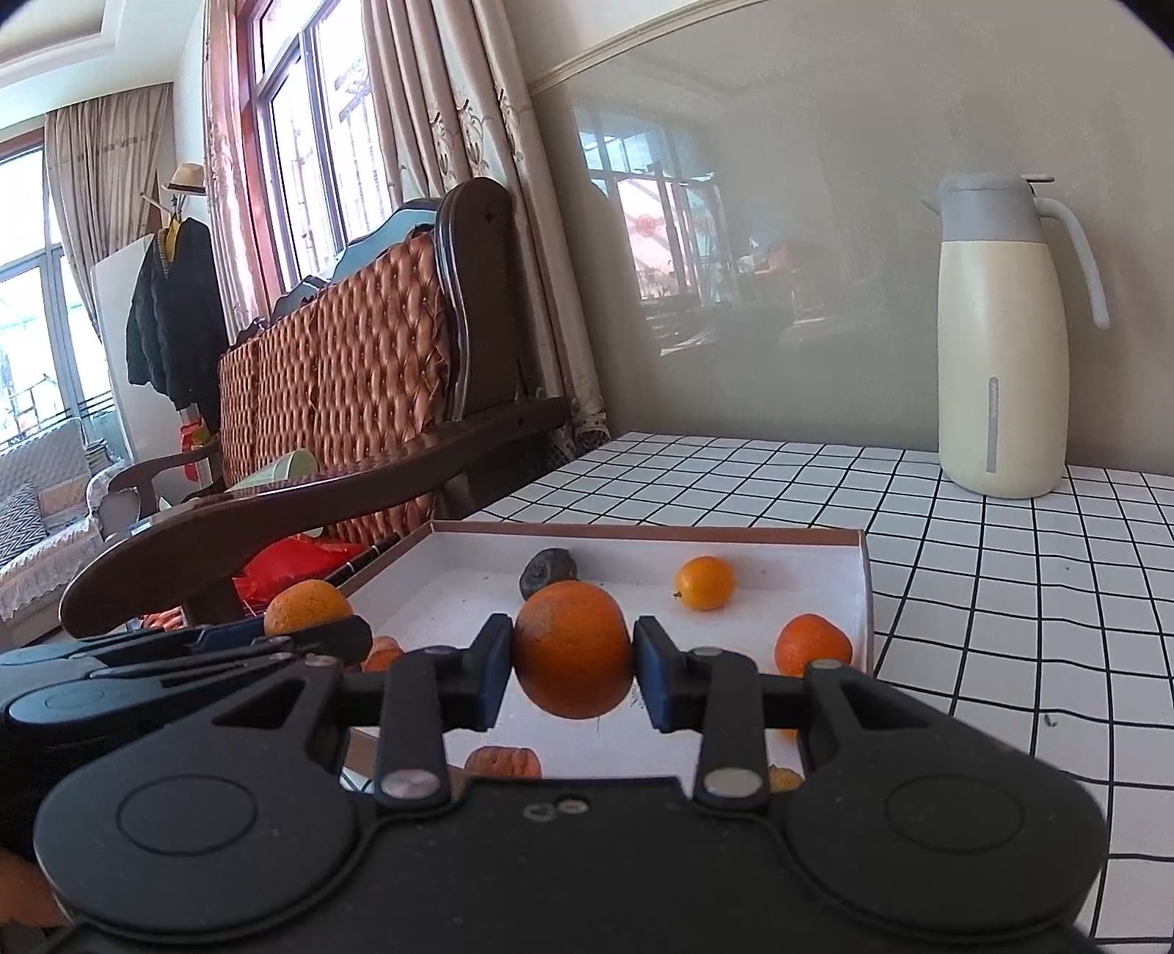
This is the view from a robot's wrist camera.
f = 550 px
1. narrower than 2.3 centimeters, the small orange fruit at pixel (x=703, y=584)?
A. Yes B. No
B
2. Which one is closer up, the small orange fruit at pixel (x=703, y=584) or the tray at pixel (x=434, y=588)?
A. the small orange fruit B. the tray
A
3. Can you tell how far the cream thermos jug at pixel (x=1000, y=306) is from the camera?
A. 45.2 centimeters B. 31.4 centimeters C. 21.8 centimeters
B
